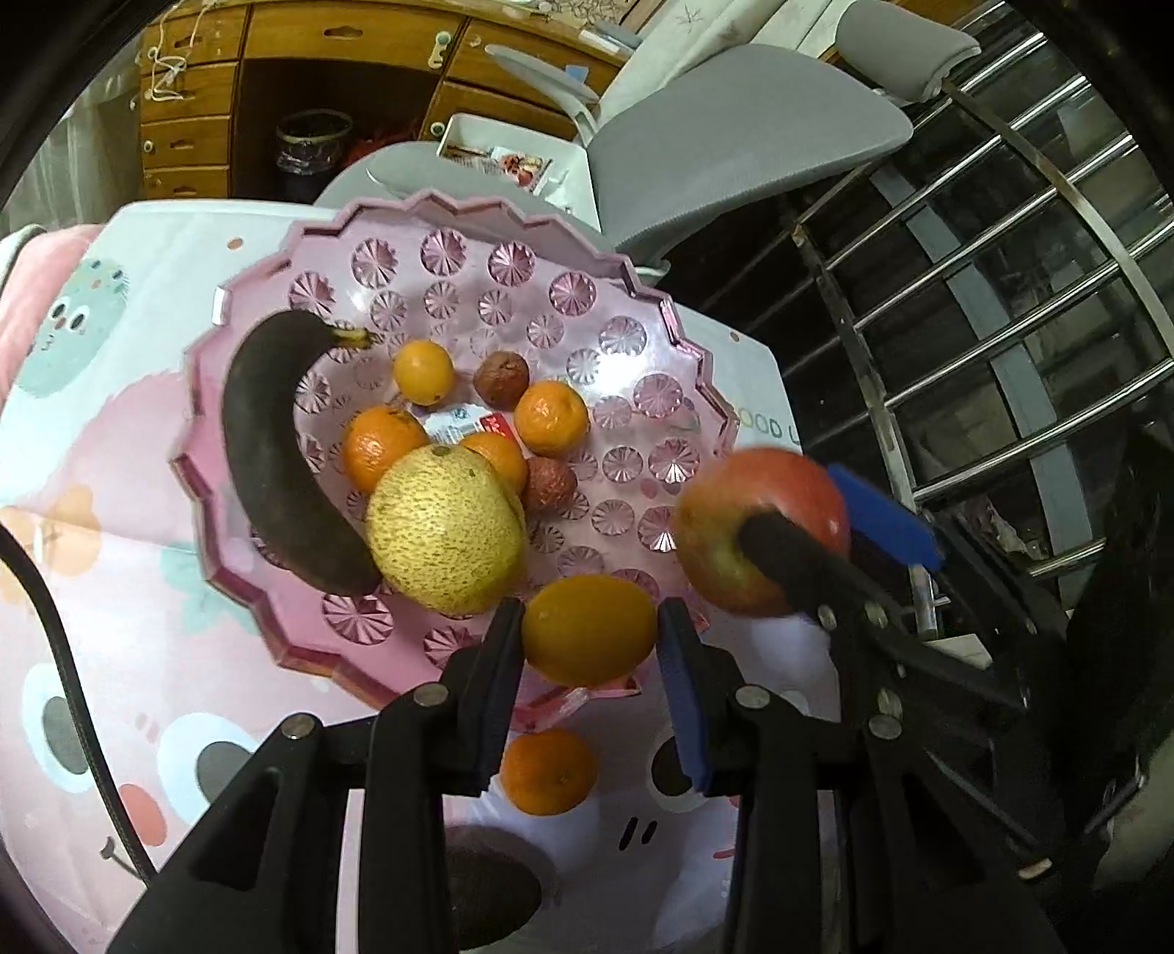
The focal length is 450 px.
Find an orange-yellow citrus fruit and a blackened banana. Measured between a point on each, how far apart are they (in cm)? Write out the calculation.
Orange-yellow citrus fruit: pixel (590, 628), depth ≈ 10.7 cm
Blackened banana: pixel (274, 462), depth ≈ 12.7 cm
Offset across the image ≈ 11.5 cm
Depth offset = 12.7 − 10.7 = 2.0 cm
Distance = √(offset across the image² + depth offset²) = √(11.5² + 2.0²) = 11.7 cm
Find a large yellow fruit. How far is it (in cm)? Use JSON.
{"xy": [445, 529], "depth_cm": 14.0}
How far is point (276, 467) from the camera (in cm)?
12.8
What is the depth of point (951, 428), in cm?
36.4
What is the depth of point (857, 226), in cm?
46.9
